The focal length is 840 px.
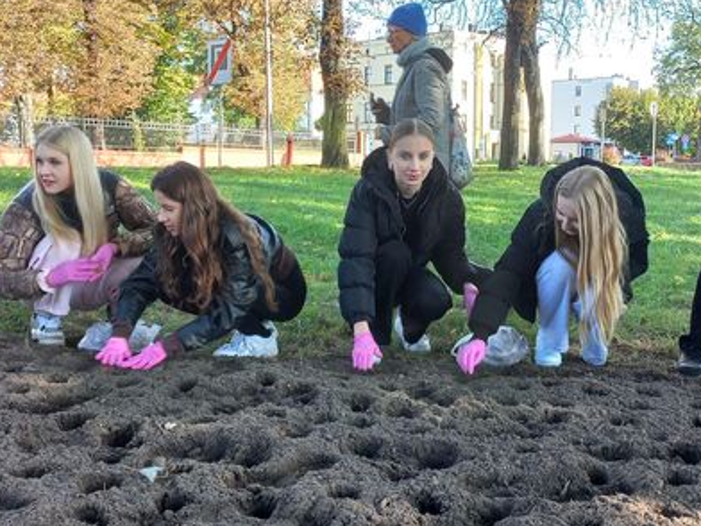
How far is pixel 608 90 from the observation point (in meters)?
74.2

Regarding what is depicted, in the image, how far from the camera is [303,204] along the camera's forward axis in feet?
33.7

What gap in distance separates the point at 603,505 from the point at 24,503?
1.62 meters

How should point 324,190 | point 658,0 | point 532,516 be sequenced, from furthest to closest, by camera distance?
point 658,0 > point 324,190 > point 532,516

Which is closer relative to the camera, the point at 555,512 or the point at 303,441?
the point at 555,512

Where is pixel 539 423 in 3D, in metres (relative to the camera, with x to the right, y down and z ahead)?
(0.70, 0.59, 3.06)

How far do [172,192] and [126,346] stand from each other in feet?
2.34

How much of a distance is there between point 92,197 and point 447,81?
2.03 meters

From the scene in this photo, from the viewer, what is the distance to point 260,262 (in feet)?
12.8

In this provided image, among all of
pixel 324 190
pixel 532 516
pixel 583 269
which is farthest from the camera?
pixel 324 190

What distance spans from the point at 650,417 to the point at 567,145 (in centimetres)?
7732

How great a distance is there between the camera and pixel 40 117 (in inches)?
1006

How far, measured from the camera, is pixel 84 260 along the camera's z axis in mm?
4259

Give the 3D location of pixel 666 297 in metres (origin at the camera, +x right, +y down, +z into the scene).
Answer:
(2.10, 0.23, 5.46)

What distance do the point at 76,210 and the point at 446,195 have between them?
1843 mm

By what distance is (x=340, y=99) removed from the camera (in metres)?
18.8

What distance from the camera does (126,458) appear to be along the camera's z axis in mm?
2745

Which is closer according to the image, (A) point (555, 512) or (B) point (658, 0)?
(A) point (555, 512)

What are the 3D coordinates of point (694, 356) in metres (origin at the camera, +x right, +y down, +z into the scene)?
(1.61, 0.44, 3.83)

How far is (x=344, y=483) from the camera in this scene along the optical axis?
2493 mm

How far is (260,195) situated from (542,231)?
7.80m

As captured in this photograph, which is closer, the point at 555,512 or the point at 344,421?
the point at 555,512

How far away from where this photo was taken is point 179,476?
2.58m
